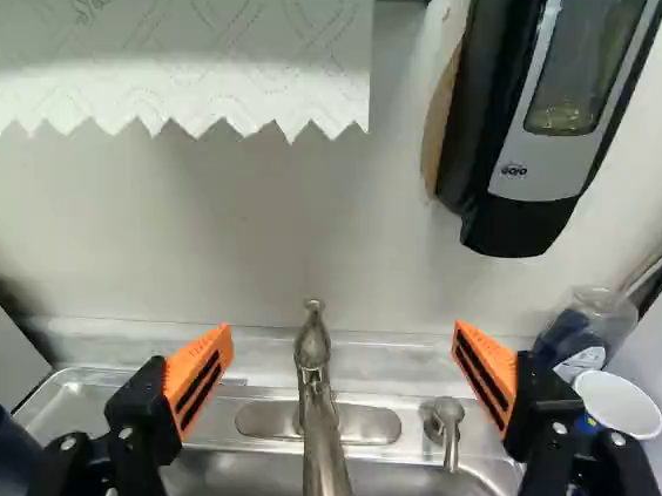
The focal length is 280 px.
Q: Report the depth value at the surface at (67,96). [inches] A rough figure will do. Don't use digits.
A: six inches
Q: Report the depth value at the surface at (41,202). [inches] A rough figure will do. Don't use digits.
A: sixteen inches
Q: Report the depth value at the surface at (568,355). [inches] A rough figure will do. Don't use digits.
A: thirteen inches
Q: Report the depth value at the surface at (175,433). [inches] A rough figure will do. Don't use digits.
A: five inches
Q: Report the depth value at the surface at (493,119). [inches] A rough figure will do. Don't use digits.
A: nine inches
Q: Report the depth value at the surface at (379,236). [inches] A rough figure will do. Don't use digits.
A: fifteen inches
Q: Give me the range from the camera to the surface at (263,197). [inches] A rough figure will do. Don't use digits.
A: fifteen inches
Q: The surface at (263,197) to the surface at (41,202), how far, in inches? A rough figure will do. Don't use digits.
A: thirteen inches
